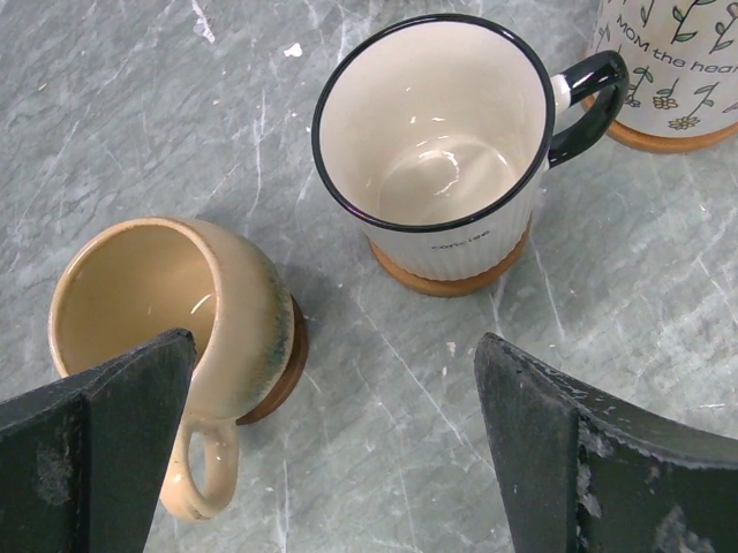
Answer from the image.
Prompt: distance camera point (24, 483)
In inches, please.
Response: 2.8 inches

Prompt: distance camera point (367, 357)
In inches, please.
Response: 10.8 inches

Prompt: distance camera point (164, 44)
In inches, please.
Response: 14.2 inches

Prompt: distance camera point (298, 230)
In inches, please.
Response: 11.9 inches

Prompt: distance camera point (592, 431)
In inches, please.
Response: 3.1 inches

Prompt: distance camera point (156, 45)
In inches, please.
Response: 14.3 inches

